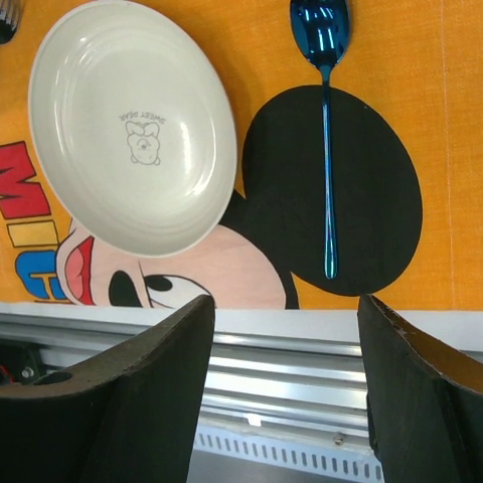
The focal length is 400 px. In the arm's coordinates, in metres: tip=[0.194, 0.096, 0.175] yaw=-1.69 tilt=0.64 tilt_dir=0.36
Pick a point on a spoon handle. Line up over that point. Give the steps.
Spoon handle: at (329, 213)
Where the gripper would land: (359, 209)
Error right in the picture ≈ -0.022 m
Error up in the picture ≈ -0.006 m
Picture right, in the arm's axes = (cos(yaw), sin(yaw)) = (cos(-1.69), sin(-1.69)) = (-0.119, -0.993)
Picture up, in the arm's axes = (-sin(yaw), cos(yaw)) = (0.993, -0.119)
Move = error right × picture right + error up × picture up = -0.022 × (-0.119, -0.993) + (-0.006) × (0.993, -0.119) = (-0.003, 0.023) m
New position = tip + move = (0.194, 0.096) + (-0.003, 0.023) = (0.191, 0.119) m
Length of the move = √((-0.003)² + 0.023²) = 0.023 m
Lined up to begin with (within 0.02 m)? 0.023 ≥ 0.02, so no
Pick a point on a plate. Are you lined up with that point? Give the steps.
Plate: at (132, 123)
Where the gripper would land: (359, 209)
Error right in the picture ≈ -0.194 m
Error up in the picture ≈ 0.060 m
Picture right, in the arm's axes = (cos(yaw), sin(yaw)) = (cos(-1.69), sin(-1.69)) = (-0.119, -0.993)
Picture up, in the arm's axes = (-sin(yaw), cos(yaw)) = (0.993, -0.119)
Move = error right × picture right + error up × picture up = -0.194 × (-0.119, -0.993) + 0.060 × (0.993, -0.119) = (0.083, 0.186) m
New position = tip + move = (0.194, 0.096) + (0.083, 0.186) = (0.277, 0.282) m
Length of the move = √(0.083² + 0.186²) = 0.204 m
Lined up (within 0.02 m)? 0.204 ≥ 0.02, so no
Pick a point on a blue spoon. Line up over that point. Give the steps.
Blue spoon: at (320, 24)
Where the gripper would land: (359, 209)
Error right in the picture ≈ -0.025 m
Error up in the picture ≈ 0.120 m
Picture right, in the arm's axes = (cos(yaw), sin(yaw)) = (cos(-1.69), sin(-1.69)) = (-0.119, -0.993)
Picture up, in the arm's axes = (-sin(yaw), cos(yaw)) = (0.993, -0.119)
Move = error right × picture right + error up × picture up = -0.025 × (-0.119, -0.993) + 0.120 × (0.993, -0.119) = (0.122, 0.011) m
New position = tip + move = (0.194, 0.096) + (0.122, 0.011) = (0.316, 0.107) m
Length of the move = √(0.122² + 0.011²) = 0.122 m
Lined up to begin with (within 0.02 m)? 0.122 ≥ 0.02, so no
